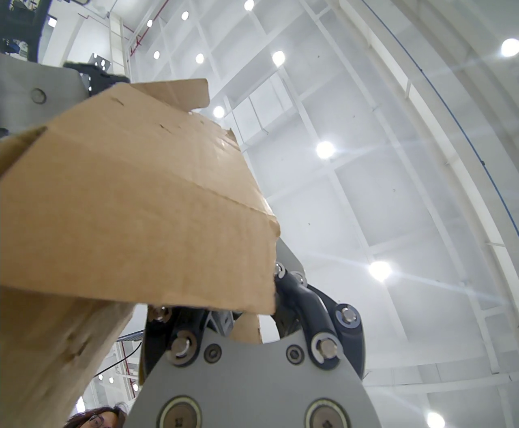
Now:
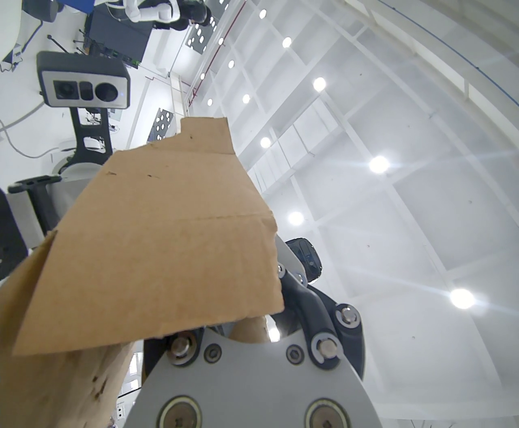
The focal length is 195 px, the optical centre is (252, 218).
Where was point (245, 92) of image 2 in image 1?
[199, 51]
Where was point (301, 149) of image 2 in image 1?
[256, 125]
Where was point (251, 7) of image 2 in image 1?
out of view
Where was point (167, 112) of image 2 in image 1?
[102, 60]
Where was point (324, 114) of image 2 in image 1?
[281, 91]
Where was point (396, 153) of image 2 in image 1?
[340, 140]
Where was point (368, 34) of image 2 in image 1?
[330, 16]
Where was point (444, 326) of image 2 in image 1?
[364, 292]
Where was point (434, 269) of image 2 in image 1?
[359, 245]
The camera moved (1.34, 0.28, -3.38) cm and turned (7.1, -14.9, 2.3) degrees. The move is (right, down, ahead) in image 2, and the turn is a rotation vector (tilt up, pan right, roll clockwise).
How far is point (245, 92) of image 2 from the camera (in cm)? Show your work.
Match in image 1: (199, 51)
Lens distortion: too large to triangulate
Depth: about 644.5 cm
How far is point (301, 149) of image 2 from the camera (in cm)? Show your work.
Match in image 1: (256, 125)
Lens distortion: small
Corrected for the turn = (256, 125) rotated by (-7.1, 14.9, -2.3) degrees = (303, 149)
Shift in x = 303 - 301 = 2 px, too small to triangulate
Depth: about 494.5 cm
